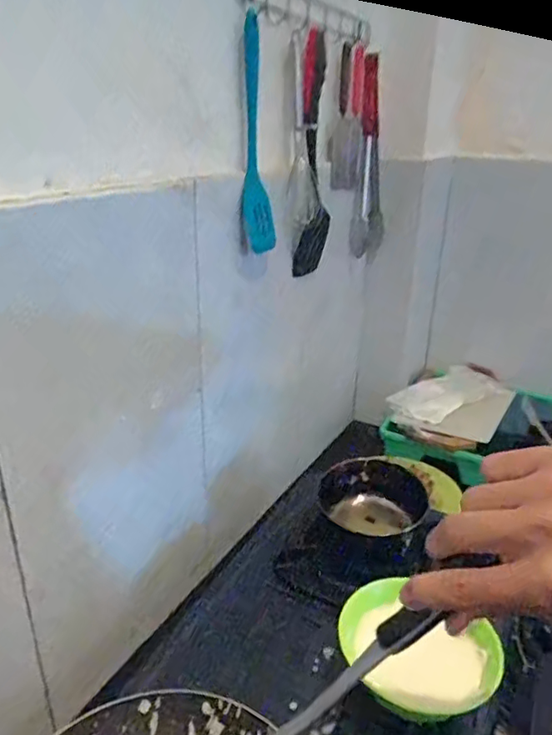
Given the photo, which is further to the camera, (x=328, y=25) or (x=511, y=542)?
(x=328, y=25)

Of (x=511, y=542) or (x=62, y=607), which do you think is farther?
(x=62, y=607)

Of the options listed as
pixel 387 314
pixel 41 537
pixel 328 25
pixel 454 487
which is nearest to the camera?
pixel 41 537

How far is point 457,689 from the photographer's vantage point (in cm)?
52.0

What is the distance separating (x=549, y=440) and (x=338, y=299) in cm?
50.8

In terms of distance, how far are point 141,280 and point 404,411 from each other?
0.692m

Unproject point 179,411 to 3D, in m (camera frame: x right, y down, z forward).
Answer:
(-0.126, 0.057, 0.745)

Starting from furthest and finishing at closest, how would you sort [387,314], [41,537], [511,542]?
[387,314]
[41,537]
[511,542]

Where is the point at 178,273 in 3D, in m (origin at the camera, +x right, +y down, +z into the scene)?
(-0.116, -0.112, 0.682)

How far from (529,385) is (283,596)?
1400 millimetres

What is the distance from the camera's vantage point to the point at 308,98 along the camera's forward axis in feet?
2.745

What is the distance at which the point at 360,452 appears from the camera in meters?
1.174

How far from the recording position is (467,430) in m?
1.219

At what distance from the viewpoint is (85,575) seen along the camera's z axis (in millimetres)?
656

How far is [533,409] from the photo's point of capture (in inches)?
44.98

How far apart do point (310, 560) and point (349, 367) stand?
2.351 ft

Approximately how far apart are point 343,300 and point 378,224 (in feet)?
0.580

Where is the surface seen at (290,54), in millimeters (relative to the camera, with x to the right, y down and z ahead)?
(20, -431, 785)

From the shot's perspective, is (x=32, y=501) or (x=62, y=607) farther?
(x=62, y=607)

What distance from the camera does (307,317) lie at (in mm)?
1256

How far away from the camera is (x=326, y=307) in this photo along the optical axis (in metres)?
1.243

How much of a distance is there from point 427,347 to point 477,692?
3.403 feet

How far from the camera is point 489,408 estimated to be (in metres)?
1.257
